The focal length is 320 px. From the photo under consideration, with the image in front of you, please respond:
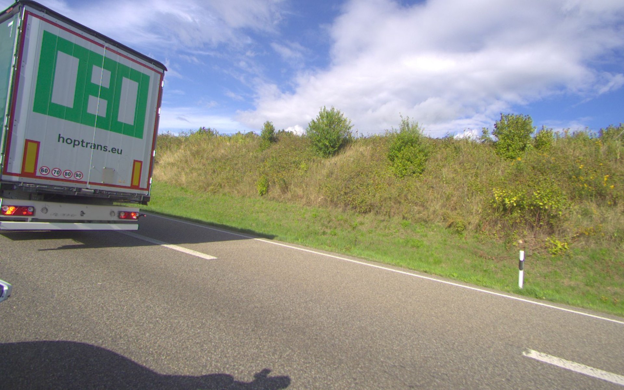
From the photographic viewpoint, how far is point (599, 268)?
34.7 feet

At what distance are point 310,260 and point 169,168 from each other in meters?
22.9

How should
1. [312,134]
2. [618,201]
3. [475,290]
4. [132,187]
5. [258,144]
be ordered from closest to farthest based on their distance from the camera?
[132,187], [475,290], [618,201], [312,134], [258,144]

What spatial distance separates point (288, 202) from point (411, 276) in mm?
11510

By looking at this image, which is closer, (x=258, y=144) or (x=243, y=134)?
(x=258, y=144)

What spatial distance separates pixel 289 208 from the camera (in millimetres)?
18086

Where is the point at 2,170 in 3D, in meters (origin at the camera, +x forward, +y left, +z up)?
(4.85, 4.69, 0.49)

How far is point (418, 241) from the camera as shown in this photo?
1344 cm

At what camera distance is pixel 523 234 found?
12.8 m

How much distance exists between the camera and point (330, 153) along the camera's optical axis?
2435cm

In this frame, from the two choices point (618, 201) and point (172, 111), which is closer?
point (172, 111)

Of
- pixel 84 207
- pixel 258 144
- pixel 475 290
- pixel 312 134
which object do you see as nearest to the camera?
pixel 84 207

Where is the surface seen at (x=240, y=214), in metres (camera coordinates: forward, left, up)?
(18.35, 4.20, -0.59)

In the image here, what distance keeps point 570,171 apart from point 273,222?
14.3m

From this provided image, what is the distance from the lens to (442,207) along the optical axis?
49.9 feet

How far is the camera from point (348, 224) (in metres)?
15.5

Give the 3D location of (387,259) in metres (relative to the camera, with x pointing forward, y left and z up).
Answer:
(10.71, -2.48, -1.79)

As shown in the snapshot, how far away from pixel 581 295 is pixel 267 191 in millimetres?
15680

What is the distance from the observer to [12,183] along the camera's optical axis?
4.71m

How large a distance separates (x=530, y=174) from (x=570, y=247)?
4.69 metres

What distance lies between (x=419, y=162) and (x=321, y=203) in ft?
19.2

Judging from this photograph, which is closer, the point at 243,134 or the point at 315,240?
the point at 315,240

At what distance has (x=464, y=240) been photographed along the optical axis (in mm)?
12993
